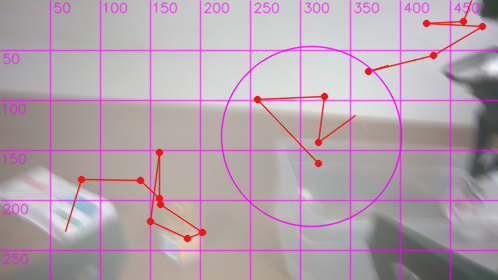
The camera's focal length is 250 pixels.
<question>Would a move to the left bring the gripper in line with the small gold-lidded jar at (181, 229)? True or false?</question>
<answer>true</answer>
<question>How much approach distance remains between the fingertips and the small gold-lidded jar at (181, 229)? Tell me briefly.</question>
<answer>About 10.6 centimeters.</answer>
